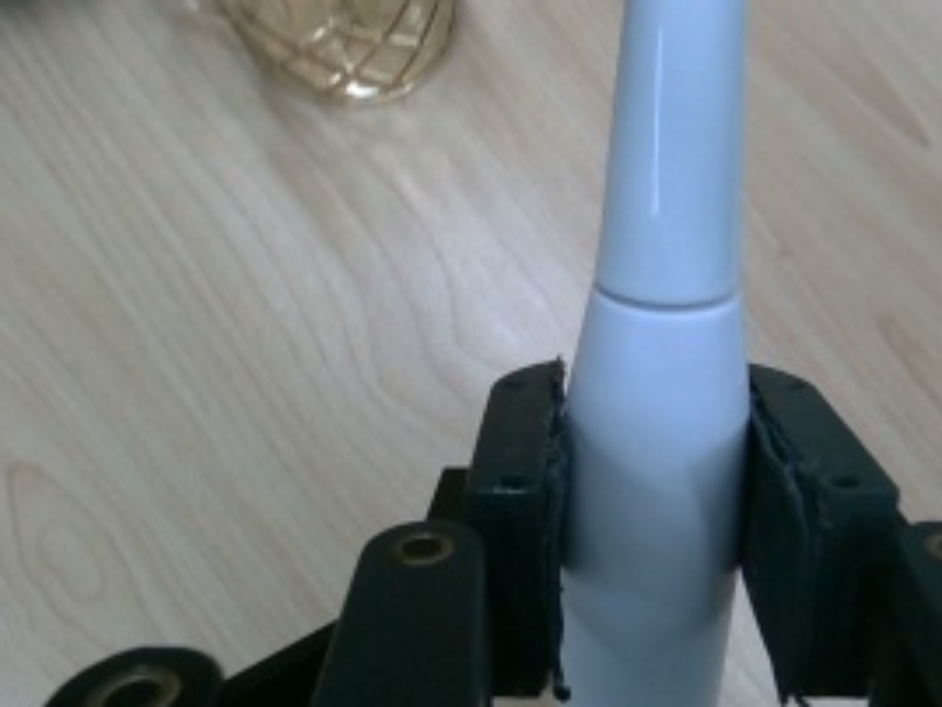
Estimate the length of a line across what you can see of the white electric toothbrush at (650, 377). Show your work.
Physical span ≈ 2.0 cm
Endpoints: (573, 375), (744, 380)
Apparent span = √((744 − 573)² + (380 − 375)²) = 171 px
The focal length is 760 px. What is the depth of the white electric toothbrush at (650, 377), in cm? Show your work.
Distance = focal length × physical span ÷ apparent span = 760 × 2.0 ÷ 171 = 8.9 cm
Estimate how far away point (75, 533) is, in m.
0.21
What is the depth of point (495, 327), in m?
0.23
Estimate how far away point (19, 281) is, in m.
0.22
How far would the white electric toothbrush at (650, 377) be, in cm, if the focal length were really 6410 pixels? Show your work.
Distance = focal length × physical span ÷ apparent span = 6410 × 2.0 ÷ 171 = 75.0 cm
